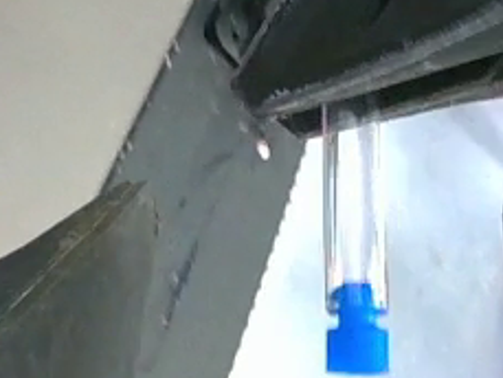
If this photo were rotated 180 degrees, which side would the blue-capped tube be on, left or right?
left
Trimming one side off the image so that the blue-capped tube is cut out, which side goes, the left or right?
right
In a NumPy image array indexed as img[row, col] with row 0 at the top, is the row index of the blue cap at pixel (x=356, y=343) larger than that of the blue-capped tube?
yes
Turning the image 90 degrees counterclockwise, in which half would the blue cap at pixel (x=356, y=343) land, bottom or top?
top
